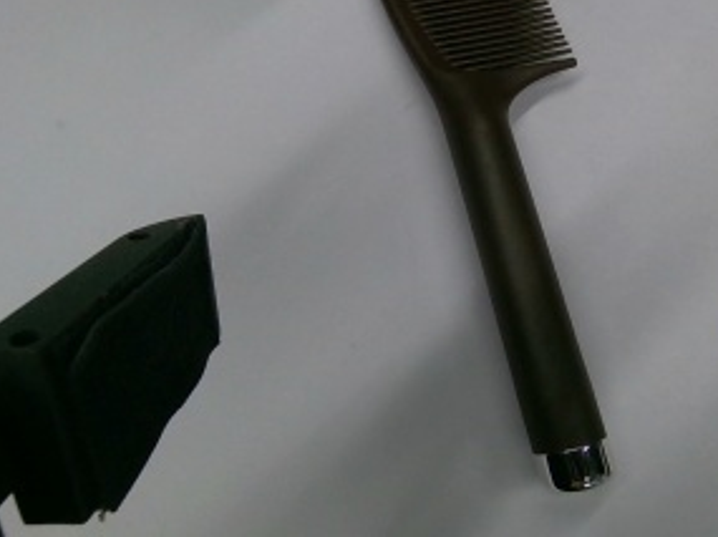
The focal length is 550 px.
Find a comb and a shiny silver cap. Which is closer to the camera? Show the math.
Comb: at (467, 3), depth ≈ 17.1 cm
Shiny silver cap: at (578, 467), depth ≈ 12.8 cm
Depths: 12.8 < 17.1
Answer: shiny silver cap
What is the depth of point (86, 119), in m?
0.17
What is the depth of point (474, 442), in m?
0.15
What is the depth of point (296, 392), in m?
0.15
